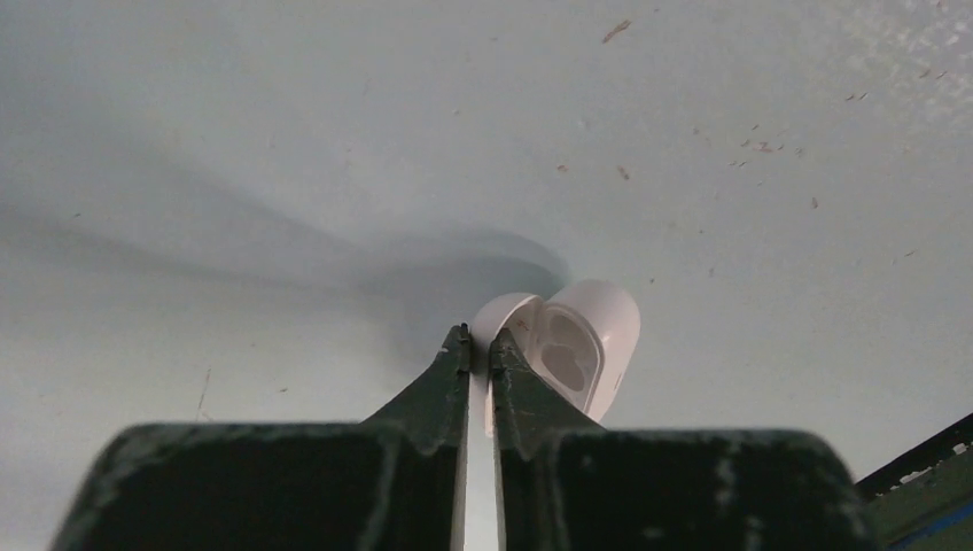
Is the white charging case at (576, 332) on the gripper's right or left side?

Right

